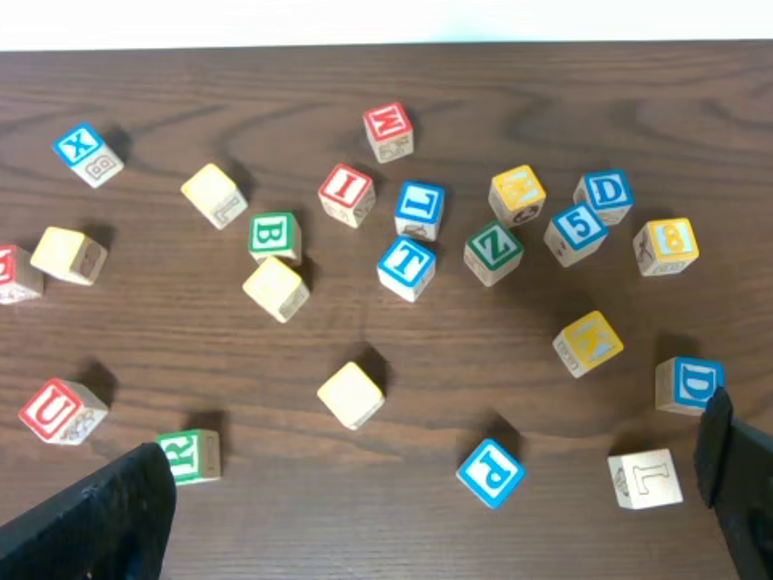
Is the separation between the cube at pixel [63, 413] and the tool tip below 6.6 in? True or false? False.
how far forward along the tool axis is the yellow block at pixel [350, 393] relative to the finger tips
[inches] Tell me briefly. 7.8 in from the fingertips.
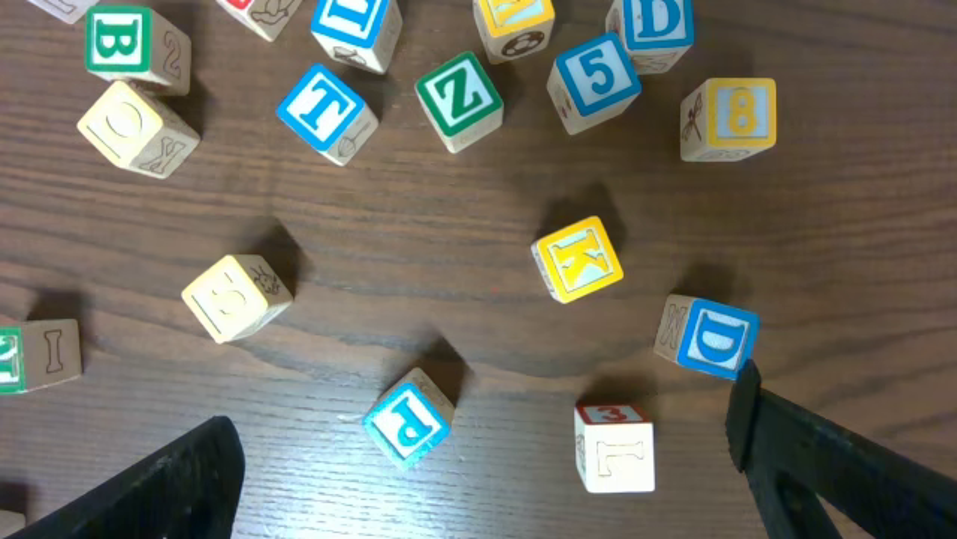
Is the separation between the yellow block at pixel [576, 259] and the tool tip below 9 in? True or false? True.
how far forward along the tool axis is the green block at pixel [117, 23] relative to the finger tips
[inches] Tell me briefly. 6.7 in from the fingertips.
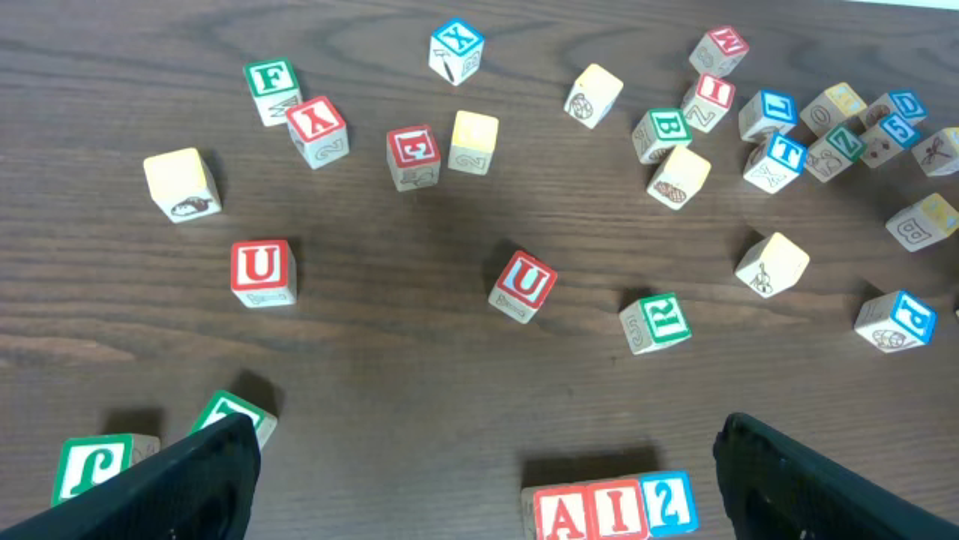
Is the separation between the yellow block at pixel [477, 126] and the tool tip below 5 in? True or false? False.
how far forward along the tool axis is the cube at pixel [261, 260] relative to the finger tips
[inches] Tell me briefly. 7.1 in from the fingertips.
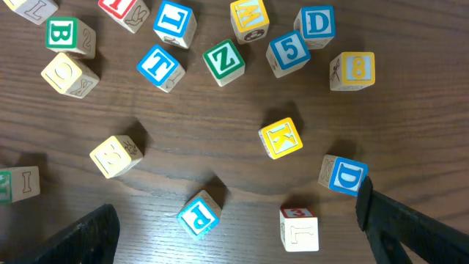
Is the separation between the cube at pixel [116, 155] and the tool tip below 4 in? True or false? False.
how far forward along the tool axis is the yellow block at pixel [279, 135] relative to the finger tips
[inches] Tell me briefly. 4.9 in from the fingertips.
